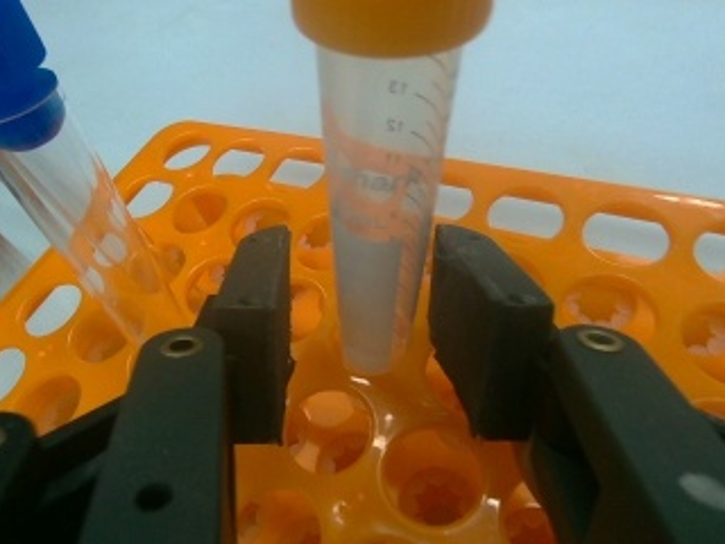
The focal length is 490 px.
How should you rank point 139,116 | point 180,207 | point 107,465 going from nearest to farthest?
1. point 107,465
2. point 180,207
3. point 139,116

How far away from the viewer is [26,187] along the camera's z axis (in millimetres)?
73

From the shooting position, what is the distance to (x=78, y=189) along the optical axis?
0.08m

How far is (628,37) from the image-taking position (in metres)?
0.24

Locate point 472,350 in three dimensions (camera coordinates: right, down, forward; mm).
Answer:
(17, 12, 78)

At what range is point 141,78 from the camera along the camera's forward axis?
304 mm

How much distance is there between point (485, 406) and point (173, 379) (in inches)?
1.78

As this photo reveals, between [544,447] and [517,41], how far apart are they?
24.1 cm

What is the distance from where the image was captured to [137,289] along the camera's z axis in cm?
9.8

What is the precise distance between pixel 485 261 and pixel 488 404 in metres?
0.02

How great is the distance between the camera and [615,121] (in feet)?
0.69

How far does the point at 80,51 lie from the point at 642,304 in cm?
39.4

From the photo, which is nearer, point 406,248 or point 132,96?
point 406,248

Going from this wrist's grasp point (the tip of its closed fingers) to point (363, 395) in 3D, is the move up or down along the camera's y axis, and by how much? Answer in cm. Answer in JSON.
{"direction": "down", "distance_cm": 2.0}

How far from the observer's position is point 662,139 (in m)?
0.20

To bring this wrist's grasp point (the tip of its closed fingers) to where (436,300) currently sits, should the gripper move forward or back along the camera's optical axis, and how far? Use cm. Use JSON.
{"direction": "back", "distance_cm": 2.0}

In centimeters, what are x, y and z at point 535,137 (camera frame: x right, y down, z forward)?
(7.3, -5.7, 21.4)

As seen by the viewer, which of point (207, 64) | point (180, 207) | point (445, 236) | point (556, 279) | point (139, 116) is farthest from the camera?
point (207, 64)

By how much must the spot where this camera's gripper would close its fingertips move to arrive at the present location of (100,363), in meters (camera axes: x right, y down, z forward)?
(-0.066, 0.017, 0.006)

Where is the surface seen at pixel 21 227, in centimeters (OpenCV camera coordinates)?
(-17.2, -2.2, 23.5)

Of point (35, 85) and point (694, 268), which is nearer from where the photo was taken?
point (35, 85)

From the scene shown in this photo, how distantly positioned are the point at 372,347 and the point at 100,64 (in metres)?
0.33

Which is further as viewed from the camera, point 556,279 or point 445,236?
point 556,279

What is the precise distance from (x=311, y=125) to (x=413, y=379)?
0.17 meters

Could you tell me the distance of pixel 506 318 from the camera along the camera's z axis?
0.231 feet

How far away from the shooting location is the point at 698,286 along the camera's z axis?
10.8cm

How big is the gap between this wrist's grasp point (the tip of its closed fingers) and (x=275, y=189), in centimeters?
5.4
